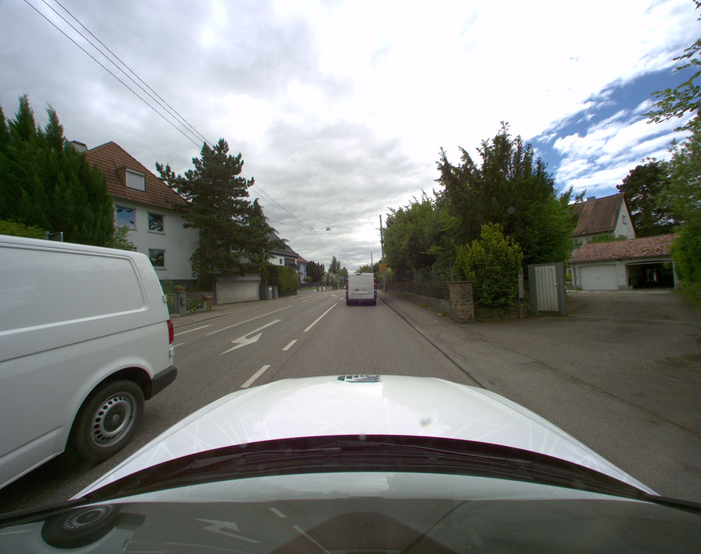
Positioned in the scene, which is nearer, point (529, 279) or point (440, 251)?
point (529, 279)

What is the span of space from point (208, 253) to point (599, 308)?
24.3 m

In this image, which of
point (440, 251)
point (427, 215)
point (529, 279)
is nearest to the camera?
point (529, 279)

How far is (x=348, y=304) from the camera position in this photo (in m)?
15.6

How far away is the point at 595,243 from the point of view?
25763 mm

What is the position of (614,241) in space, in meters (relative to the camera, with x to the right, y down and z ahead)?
(24.19, -3.08, 24.48)

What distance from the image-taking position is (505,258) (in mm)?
8175

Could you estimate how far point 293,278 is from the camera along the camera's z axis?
113 feet

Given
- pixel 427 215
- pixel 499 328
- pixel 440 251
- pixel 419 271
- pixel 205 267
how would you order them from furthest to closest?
pixel 205 267 → pixel 427 215 → pixel 419 271 → pixel 440 251 → pixel 499 328

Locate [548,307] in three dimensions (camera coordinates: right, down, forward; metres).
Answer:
(6.68, 1.08, 9.08)

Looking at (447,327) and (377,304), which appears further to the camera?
(377,304)

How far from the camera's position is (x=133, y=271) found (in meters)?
2.80

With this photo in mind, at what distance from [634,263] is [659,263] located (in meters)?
5.95

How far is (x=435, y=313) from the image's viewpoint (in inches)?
399

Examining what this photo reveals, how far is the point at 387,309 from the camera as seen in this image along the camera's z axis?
44.0 feet

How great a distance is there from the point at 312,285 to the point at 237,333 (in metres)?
46.2

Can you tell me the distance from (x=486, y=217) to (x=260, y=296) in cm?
2196

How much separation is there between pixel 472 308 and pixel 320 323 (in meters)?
4.98

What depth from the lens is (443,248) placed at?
12.7 meters

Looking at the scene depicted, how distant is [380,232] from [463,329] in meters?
12.9

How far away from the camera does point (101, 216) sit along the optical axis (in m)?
10.1

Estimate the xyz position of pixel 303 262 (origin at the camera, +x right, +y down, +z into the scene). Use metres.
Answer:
(-13.60, -3.36, 68.54)

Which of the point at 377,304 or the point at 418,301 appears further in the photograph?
the point at 377,304
